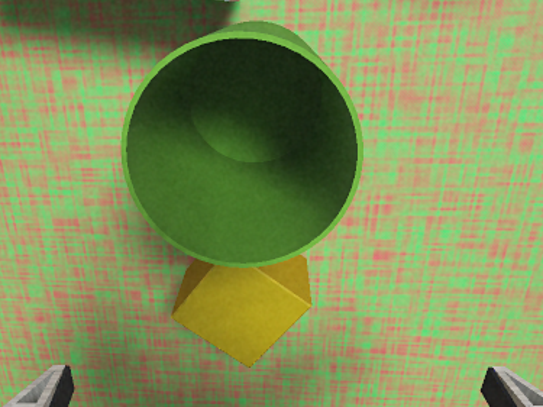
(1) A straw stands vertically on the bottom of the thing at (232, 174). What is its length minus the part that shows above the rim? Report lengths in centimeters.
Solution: 8.7
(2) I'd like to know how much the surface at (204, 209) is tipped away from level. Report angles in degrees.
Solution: 89
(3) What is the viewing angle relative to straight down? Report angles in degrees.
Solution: 22
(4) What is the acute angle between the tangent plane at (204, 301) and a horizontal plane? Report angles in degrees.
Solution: 0
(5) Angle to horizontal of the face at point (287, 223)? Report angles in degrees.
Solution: 89
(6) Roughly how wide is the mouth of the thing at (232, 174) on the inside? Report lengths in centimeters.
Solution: 5.7
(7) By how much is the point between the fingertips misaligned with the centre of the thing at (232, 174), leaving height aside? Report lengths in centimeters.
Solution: 4.4
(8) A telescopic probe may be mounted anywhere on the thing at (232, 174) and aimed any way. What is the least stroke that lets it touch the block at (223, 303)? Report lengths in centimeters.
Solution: 2.1
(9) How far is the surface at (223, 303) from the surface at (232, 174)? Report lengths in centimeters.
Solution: 5.1
